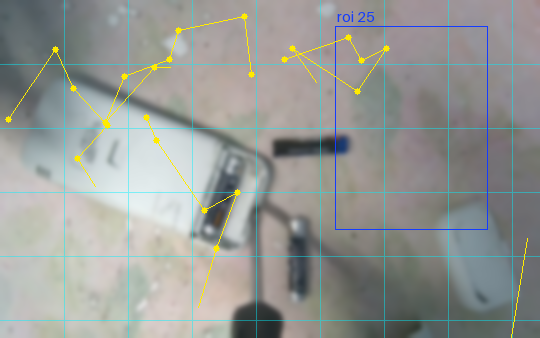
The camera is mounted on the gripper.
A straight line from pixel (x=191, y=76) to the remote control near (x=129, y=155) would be 5.9 centimetres long.
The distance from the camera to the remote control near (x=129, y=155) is 17.4 centimetres.
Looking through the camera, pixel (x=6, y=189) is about 18.4 centimetres away.
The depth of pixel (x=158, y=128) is 17.7 centimetres.
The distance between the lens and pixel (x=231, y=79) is 20.0 centimetres.
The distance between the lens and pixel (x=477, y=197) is 19.7 centimetres.
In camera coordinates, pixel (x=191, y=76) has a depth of 19.9 centimetres.
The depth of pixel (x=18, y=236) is 18.0 centimetres.
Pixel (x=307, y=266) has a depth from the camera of 18.5 centimetres.
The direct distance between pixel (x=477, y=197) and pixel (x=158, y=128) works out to 18.9 centimetres.
